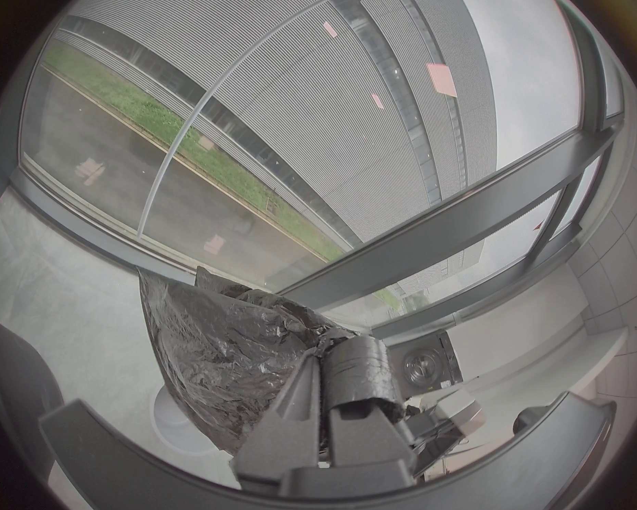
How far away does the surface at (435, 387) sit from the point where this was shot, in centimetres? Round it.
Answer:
It's 139 centimetres away.
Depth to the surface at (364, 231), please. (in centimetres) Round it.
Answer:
63 centimetres.
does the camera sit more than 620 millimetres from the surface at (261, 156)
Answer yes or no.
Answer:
No
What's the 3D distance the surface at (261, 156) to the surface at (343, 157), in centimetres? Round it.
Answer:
Roughly 20 centimetres.
